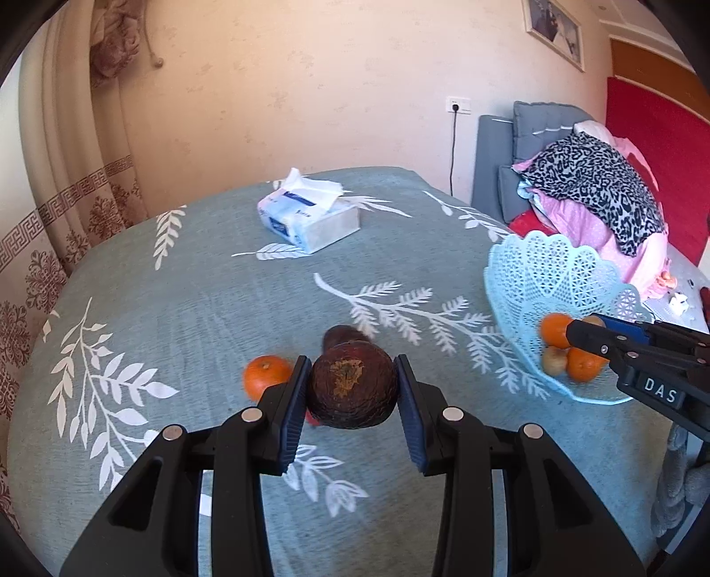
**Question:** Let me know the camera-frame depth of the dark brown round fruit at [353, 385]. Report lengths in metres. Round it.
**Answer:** 0.10 m.

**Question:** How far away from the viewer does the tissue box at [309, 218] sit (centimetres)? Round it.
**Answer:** 32 cm.

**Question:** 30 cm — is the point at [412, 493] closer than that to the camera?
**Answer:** Yep.

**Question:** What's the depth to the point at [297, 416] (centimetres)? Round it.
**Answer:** 9 cm.

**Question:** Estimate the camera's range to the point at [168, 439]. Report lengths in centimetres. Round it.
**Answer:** 6 cm.

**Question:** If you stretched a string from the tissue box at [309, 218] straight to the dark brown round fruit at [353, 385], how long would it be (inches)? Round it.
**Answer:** 10 in.

